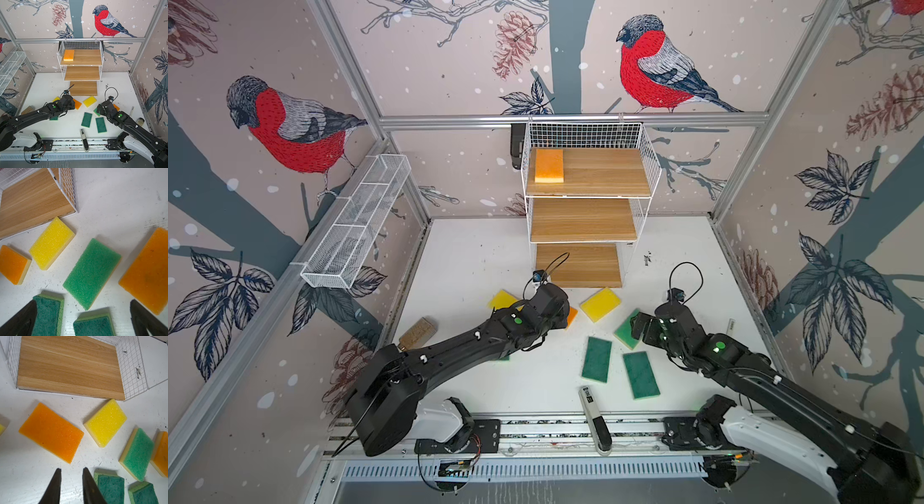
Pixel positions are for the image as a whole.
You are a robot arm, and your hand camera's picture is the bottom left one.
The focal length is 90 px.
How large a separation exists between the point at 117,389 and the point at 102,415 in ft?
0.351

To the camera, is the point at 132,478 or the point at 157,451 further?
the point at 157,451

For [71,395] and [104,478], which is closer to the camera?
[104,478]

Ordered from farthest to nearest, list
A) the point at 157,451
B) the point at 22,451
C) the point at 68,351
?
1. the point at 157,451
2. the point at 68,351
3. the point at 22,451

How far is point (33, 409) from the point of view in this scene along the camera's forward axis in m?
0.194

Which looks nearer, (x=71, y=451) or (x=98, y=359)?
(x=71, y=451)

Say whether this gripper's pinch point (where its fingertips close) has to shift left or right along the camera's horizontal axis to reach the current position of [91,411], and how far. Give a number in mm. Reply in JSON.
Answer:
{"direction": "right", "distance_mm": 31}

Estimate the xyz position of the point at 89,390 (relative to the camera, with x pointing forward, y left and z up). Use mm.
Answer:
(252, -13, 73)

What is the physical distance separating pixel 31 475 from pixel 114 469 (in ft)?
0.644

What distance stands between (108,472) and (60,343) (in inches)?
13.19

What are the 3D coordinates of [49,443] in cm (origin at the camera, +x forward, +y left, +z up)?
(17.8, 6.8, -4.3)

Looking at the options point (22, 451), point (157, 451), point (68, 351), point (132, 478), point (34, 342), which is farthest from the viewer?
point (157, 451)

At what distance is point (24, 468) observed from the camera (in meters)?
0.167

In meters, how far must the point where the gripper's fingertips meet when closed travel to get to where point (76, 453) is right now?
0.128

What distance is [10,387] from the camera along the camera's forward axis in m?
0.180

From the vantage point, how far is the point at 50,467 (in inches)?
7.44

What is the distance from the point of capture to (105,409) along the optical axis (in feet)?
0.835

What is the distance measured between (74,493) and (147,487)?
191 mm

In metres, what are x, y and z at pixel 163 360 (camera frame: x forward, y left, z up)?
(0.509, -0.383, 0.273)

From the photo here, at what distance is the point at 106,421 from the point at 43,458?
16.7 centimetres

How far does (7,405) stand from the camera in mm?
171

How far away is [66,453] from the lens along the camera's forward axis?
19.1 centimetres

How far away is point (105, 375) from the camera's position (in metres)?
0.289

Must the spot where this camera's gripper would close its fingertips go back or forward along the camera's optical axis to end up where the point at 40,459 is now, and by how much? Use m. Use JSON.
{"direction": "forward", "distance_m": 0.088}

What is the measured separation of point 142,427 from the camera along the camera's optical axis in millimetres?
338

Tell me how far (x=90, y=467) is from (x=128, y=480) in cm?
11.8

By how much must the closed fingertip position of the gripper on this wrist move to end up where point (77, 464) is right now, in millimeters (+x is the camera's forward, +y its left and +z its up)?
(121, 2, -46)
